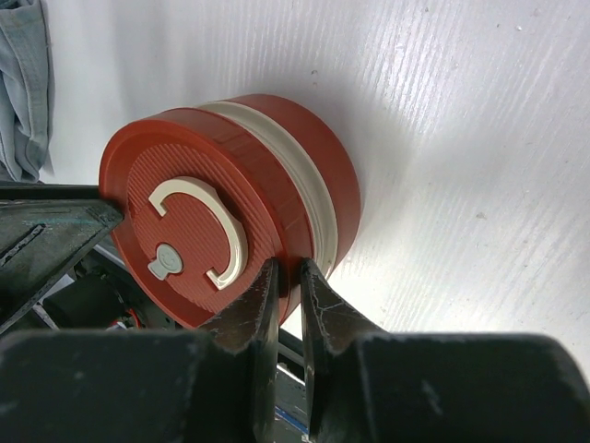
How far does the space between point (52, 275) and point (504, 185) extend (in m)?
0.220

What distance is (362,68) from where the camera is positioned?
16.4 cm

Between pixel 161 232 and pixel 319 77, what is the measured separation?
0.354 ft

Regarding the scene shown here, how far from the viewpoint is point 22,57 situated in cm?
28.0

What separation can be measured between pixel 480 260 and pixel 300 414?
22.7cm

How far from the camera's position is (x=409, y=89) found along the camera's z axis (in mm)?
157

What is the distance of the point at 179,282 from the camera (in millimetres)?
185

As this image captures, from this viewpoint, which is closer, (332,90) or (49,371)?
(49,371)

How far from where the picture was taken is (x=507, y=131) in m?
0.145

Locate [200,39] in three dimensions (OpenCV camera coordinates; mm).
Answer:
(-54, -105, 205)

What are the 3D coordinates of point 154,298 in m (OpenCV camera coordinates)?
(-0.076, 0.041, 0.195)

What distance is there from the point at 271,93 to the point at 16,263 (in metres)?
0.153

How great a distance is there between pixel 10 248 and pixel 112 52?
0.153 meters

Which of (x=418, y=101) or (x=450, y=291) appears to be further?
(x=450, y=291)

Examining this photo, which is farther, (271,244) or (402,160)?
(402,160)

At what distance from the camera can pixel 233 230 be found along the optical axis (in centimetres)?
14.3

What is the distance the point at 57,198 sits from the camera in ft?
0.585

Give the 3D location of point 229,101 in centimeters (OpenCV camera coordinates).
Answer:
(-3.0, -5.5, 16.3)

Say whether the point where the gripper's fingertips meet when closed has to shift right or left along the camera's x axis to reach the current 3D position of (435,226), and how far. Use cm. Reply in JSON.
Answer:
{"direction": "right", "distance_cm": 7.2}

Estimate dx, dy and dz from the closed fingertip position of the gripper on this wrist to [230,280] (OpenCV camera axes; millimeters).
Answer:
(-26, 8, 8)

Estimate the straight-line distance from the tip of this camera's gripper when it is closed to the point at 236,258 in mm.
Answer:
23

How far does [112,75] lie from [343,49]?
0.183 m

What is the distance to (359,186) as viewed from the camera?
0.192 metres

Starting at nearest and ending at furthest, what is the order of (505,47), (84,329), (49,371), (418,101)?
(49,371), (505,47), (418,101), (84,329)

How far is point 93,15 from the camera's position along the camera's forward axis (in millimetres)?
242

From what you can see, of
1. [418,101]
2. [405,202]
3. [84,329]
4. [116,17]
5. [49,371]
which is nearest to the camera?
[49,371]

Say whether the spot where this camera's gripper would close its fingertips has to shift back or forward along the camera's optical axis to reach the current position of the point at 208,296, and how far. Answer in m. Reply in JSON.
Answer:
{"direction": "forward", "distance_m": 0.029}
